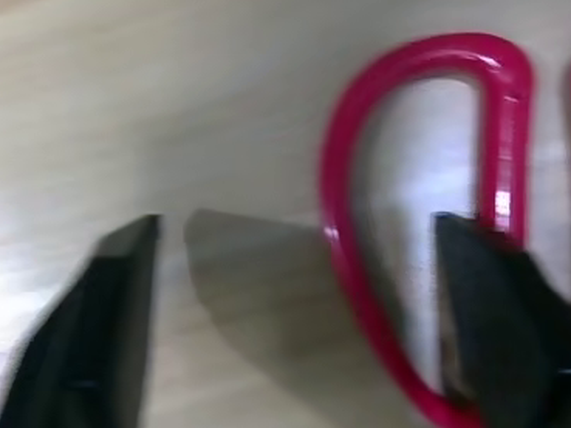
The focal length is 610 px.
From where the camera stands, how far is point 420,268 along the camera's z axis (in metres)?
0.144

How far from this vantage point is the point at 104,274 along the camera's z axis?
99 millimetres

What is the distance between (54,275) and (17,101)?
4.2cm

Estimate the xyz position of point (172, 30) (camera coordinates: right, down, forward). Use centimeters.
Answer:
(-2.6, -4.2, 14.1)

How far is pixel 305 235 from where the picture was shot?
14.1 cm

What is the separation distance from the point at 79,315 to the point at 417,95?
8.9cm

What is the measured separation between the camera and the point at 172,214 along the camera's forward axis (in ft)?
0.466

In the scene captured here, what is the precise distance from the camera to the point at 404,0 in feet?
0.452

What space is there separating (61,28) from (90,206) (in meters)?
0.042

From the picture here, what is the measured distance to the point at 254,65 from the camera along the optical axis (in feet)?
0.459

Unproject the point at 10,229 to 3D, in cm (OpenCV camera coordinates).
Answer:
(-6.5, 0.4, 14.3)

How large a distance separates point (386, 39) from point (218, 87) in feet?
0.129

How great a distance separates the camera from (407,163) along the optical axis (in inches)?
5.58

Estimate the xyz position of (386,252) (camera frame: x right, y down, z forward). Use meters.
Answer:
(0.024, 0.009, 0.143)

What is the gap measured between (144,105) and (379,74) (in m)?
0.054

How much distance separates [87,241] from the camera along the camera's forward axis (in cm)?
14.3

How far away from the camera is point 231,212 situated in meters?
0.141
